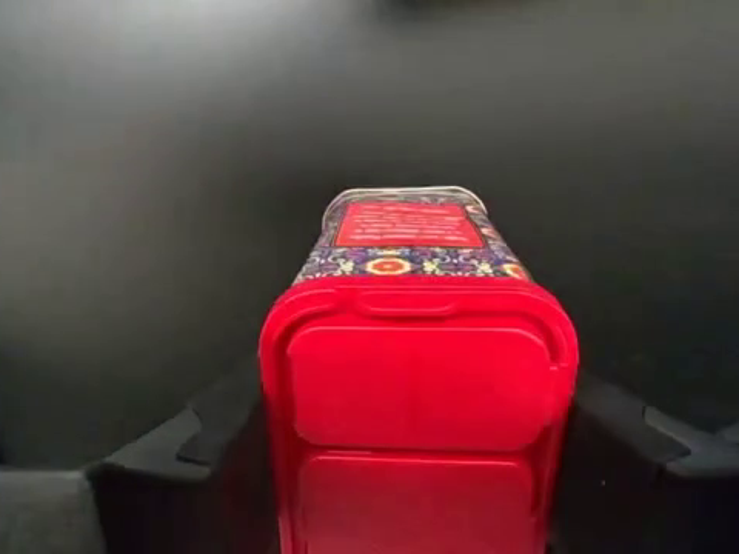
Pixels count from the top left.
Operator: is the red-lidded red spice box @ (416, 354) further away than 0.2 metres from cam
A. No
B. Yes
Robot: A
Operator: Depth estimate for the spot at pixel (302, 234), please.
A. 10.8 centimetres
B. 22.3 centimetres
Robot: B
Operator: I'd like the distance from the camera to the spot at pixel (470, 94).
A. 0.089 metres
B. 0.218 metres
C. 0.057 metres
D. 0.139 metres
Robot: B
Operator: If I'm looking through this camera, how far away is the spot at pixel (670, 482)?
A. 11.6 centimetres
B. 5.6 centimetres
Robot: B
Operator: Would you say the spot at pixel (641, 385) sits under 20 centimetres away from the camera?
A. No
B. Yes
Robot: A
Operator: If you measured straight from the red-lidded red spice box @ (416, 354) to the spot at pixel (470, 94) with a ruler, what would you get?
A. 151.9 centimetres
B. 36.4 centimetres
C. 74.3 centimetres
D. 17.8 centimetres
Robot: D
